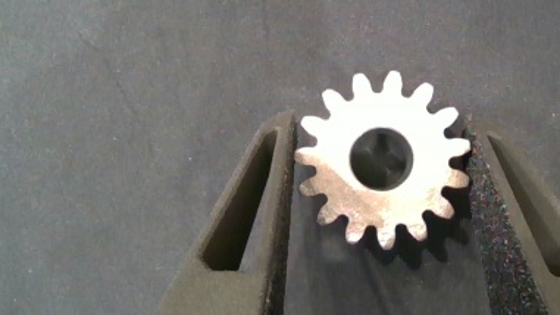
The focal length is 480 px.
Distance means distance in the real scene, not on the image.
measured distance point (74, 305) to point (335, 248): 7.9 cm.
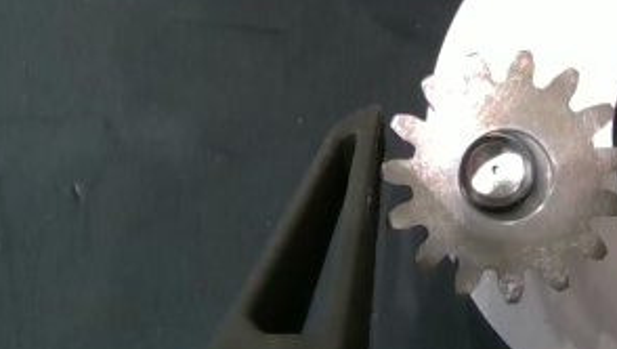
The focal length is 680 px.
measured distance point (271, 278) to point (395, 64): 9.6 cm.
